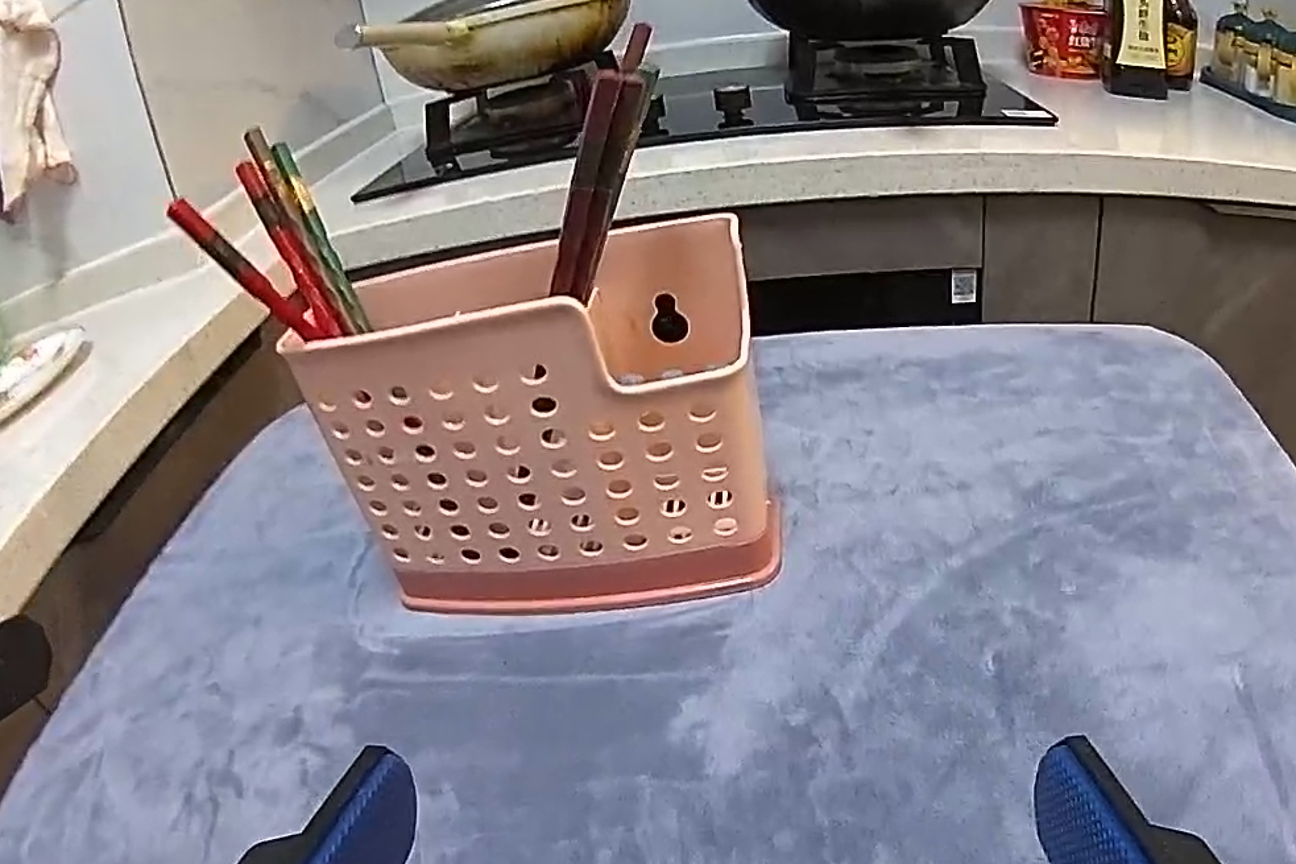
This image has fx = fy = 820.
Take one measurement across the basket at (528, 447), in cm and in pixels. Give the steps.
True size ≈ 15.9 cm
Edge pixels: (502, 249), (556, 611)
Size in the image = √((556 − 502)² + (611 − 249)²) = 366 px
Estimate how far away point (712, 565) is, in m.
0.347
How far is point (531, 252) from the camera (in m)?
0.316
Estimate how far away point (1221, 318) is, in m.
0.735
